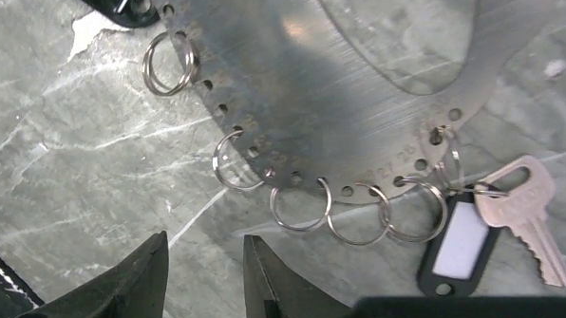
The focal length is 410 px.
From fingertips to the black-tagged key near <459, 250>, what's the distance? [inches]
3.7 inches
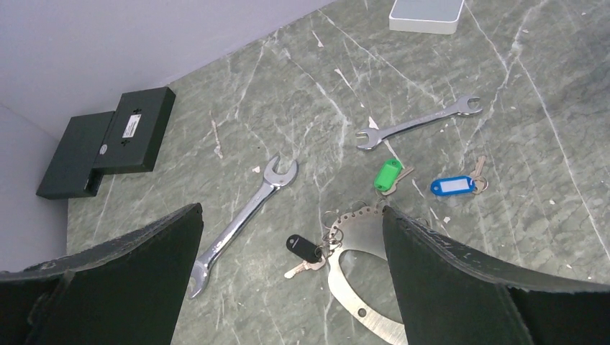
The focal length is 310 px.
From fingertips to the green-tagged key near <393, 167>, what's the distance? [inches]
11.0 inches
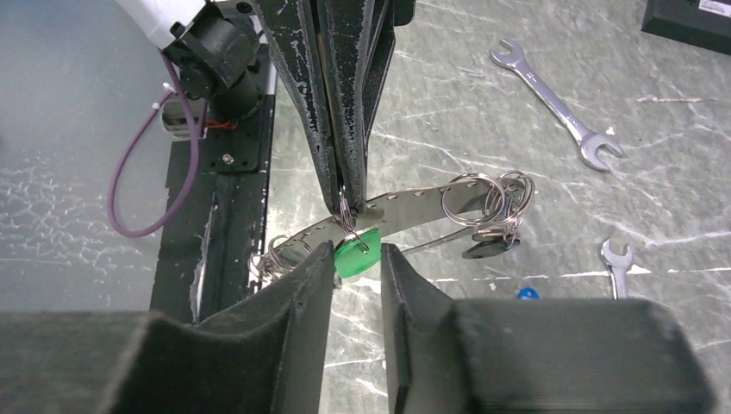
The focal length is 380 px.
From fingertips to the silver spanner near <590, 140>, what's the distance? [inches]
16.9 inches
